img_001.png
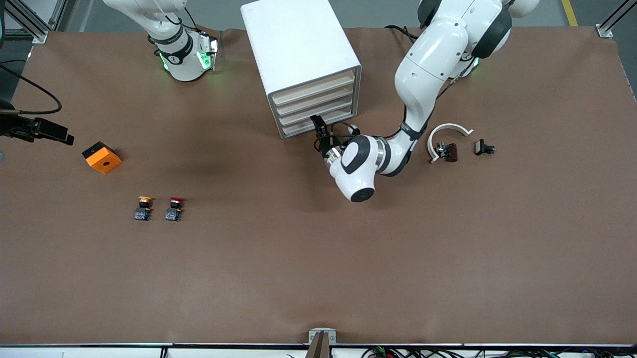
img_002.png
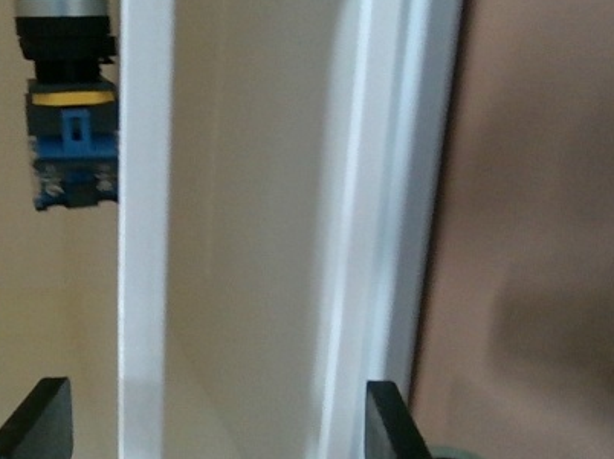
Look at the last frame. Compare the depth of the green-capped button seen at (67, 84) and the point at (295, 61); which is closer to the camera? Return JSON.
{"answer": "green-capped button seen at (67, 84)"}
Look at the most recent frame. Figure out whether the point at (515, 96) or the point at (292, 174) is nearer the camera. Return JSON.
{"answer": "point at (515, 96)"}
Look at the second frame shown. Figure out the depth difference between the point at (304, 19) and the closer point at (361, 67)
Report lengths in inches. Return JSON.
{"answer_in": 1.2}
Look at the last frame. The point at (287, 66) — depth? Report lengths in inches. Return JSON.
{"answer_in": 8.5}
